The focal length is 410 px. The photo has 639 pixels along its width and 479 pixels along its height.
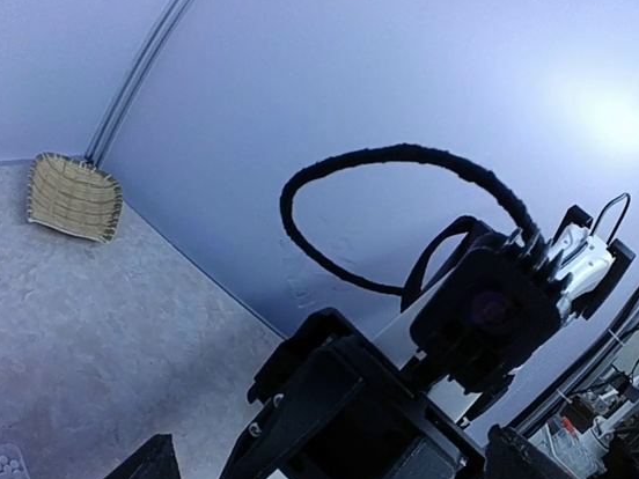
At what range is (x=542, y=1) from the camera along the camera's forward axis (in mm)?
542

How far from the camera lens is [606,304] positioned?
60.2 cm

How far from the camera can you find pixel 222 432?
42.0 cm

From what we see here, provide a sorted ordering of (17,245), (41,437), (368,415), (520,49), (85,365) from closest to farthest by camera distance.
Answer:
(368,415), (41,437), (85,365), (17,245), (520,49)

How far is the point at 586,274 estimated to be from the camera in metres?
0.326

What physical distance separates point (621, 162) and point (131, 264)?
2.659 feet

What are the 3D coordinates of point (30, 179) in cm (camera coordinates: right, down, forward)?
(-42.4, -9.1, 49.4)

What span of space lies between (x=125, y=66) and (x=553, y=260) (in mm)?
825

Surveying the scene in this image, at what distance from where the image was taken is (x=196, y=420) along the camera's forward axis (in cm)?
41.1

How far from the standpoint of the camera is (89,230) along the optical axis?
525mm

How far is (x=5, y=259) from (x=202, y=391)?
29.6cm

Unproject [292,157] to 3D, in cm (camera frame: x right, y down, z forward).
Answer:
(-4.7, -14.1, 69.6)

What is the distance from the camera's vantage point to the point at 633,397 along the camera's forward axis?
63.9cm

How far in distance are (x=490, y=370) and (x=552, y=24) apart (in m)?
0.681

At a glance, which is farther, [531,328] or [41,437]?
[41,437]

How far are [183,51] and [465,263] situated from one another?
76.8cm

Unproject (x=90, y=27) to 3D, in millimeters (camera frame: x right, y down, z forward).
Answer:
(-386, -361, 553)

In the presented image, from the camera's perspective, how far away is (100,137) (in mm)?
764

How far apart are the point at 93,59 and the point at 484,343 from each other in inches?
30.02

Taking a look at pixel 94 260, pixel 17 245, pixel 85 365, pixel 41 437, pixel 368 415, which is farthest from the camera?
pixel 94 260

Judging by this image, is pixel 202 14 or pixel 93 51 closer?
pixel 93 51

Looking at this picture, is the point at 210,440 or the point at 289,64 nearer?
the point at 210,440

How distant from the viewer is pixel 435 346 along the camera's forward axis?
0.125 meters
